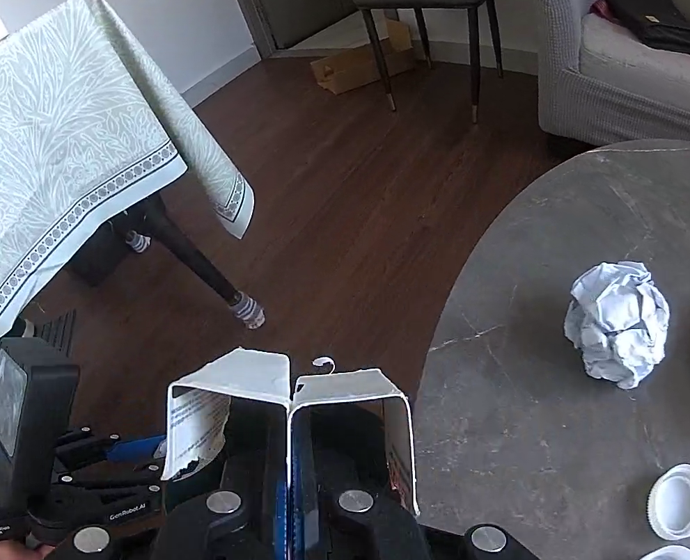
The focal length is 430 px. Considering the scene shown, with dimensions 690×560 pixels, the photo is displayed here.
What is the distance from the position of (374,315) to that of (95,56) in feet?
2.207

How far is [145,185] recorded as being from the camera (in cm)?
50.0

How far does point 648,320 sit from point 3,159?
0.569m

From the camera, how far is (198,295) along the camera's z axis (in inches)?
39.38

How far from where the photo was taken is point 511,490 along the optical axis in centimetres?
14.7

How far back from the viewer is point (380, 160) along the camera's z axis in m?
1.209

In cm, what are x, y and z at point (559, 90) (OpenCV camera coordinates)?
(52.4, -45.2, 86.0)

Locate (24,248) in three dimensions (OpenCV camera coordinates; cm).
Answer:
(-38.0, -4.5, 40.6)

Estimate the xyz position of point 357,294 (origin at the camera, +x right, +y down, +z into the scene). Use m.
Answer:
(0.027, 0.031, 0.901)

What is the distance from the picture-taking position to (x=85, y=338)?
991 millimetres

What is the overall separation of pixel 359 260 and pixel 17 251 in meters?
0.704

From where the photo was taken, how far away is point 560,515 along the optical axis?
0.442ft

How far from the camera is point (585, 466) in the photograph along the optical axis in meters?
0.145

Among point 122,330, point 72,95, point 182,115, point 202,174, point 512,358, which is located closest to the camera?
point 512,358

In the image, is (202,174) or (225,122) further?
(225,122)

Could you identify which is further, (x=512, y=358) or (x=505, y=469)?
(x=512, y=358)

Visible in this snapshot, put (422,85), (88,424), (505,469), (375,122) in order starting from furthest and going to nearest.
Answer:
(422,85) → (375,122) → (88,424) → (505,469)

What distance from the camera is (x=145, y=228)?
0.651 meters

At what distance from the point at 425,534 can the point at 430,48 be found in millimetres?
1852

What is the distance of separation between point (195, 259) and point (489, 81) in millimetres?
1284

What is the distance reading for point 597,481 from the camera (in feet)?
0.457

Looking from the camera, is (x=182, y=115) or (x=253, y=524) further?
(x=182, y=115)

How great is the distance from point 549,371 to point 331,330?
0.695 meters
